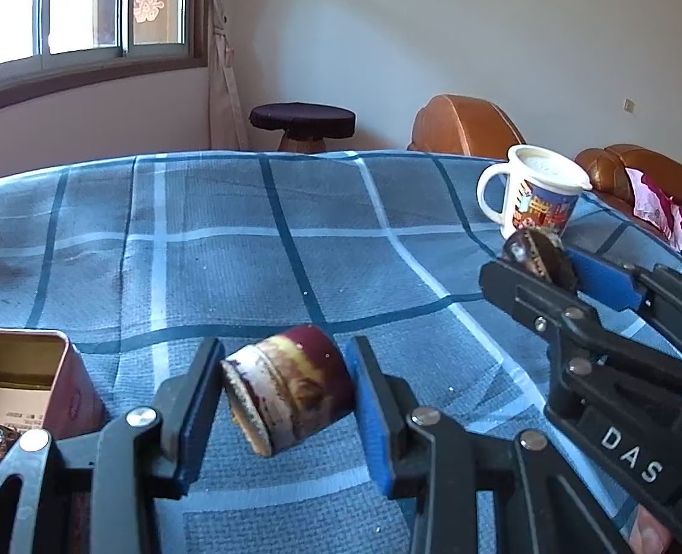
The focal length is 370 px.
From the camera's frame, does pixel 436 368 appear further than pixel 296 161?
No

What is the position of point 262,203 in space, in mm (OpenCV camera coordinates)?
(-71, -68, 329)

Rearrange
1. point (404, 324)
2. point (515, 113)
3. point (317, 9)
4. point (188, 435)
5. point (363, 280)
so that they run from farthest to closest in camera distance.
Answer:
point (515, 113)
point (317, 9)
point (363, 280)
point (404, 324)
point (188, 435)

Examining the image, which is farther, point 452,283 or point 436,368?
point 452,283

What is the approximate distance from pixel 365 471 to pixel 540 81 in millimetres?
2641

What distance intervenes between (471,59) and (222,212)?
233.9cm

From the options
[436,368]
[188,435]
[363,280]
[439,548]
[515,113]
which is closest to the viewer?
[439,548]

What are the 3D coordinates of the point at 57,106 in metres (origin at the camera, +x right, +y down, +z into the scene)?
(-1.002, -0.612, 0.932)

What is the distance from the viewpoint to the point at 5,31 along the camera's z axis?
0.635 meters

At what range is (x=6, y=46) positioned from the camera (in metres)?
0.671

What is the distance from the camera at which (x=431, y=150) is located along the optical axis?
1.570 m

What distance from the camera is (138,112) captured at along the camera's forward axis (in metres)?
1.426

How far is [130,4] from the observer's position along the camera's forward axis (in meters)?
1.157

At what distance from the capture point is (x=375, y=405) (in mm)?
87

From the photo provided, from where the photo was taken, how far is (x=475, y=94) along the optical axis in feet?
6.891

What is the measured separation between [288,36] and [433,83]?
1002 millimetres

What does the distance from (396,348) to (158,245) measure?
201 millimetres

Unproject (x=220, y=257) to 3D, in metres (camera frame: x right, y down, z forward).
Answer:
(-0.094, -0.015, 0.280)

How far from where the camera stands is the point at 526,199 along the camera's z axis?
34.8cm

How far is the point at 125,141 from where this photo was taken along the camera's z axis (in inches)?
54.82

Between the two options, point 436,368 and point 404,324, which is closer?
point 436,368
